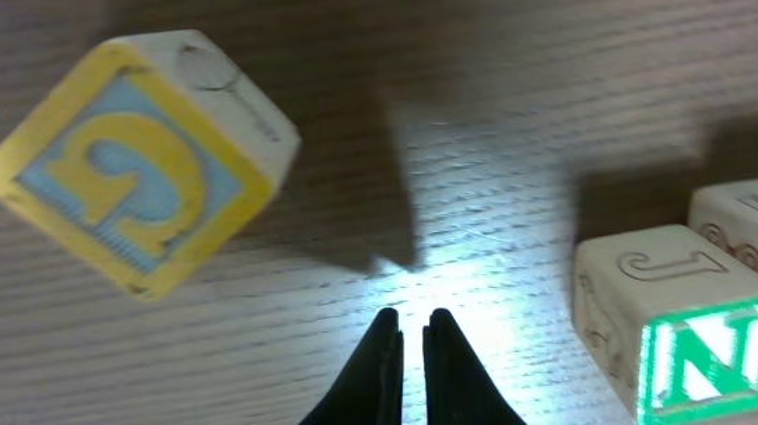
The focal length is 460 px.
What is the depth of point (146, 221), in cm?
6.6
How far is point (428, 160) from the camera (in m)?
0.10
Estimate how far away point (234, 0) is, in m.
0.09
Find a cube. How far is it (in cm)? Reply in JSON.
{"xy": [141, 165], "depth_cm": 6.4}
